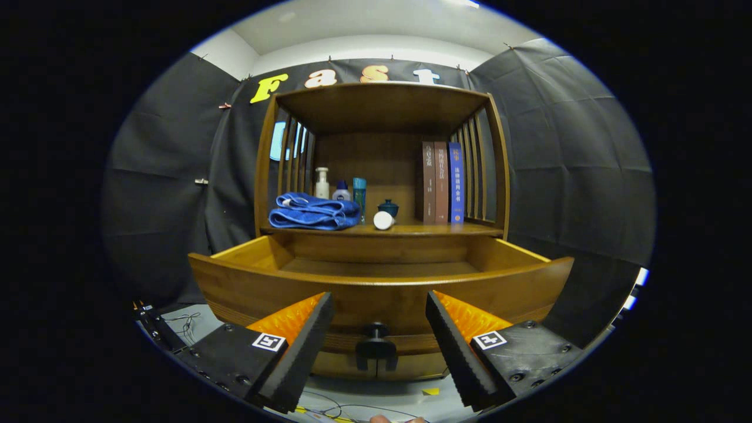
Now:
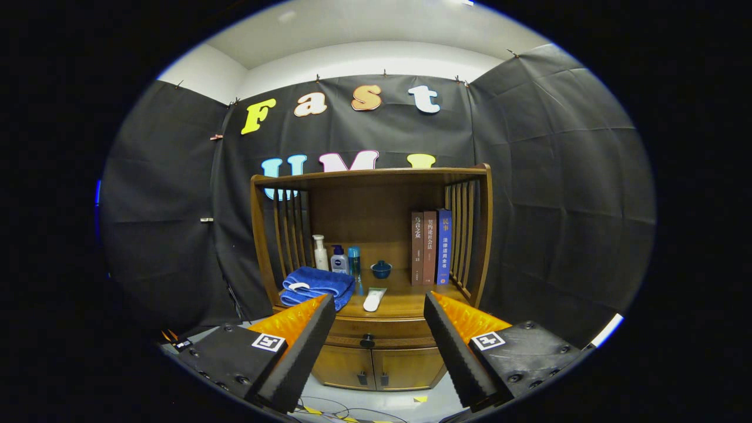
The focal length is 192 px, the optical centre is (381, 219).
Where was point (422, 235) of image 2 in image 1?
[433, 164]
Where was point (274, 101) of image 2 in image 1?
[286, 76]
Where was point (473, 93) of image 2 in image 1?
[472, 79]
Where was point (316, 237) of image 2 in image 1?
[319, 169]
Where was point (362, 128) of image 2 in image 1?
hidden
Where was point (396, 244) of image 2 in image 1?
[404, 188]
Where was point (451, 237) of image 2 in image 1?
[463, 171]
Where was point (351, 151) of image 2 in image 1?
hidden
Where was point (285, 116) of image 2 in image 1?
[295, 87]
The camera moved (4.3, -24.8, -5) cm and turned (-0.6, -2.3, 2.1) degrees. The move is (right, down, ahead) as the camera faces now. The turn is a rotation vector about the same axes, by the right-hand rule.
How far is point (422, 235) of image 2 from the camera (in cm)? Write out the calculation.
Match in image 1: (433, 164)
Lens distortion: too large to triangulate
Depth by eye ≈ 56.2 cm
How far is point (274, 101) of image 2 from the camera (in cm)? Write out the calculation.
Match in image 1: (286, 76)
Lens distortion: too large to triangulate
Depth by eye ≈ 94.9 cm
